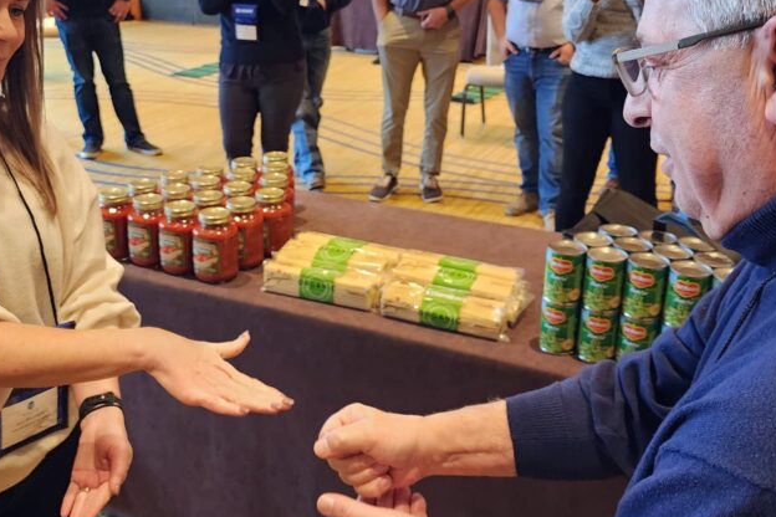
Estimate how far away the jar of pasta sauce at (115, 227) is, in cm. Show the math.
Endpoints: (116, 185), (116, 259)
Real span: about 19.9 cm
Apparent span = 259 - 185 = 74 px
Focal length: about 820 px
Distance from the camera = focal length * real span / apparent span = 820 * 19.9 / 74 = 220.5 cm
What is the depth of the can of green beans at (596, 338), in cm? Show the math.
Endpoints: (587, 309), (587, 363)
Real span: about 11.2 cm
Apparent span = 363 - 309 = 54 px
Distance from the camera = focal length * real span / apparent span = 820 * 11.2 / 54 = 170.1 cm
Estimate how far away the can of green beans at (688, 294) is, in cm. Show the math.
Endpoints: (687, 260), (677, 327)
Real span: about 13.5 cm
Apparent span = sqrt((687 - 677)^2 + (327 - 260)^2) = 68 px
Distance from the camera = focal length * real span / apparent span = 820 * 13.5 / 68 = 162.8 cm
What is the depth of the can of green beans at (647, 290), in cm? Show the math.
Endpoints: (649, 251), (641, 319)
Real span: about 13.7 cm
Apparent span = sqrt((649 - 641)^2 + (319 - 251)^2) = 68 px
Distance from the camera = focal length * real span / apparent span = 820 * 13.7 / 68 = 165.2 cm
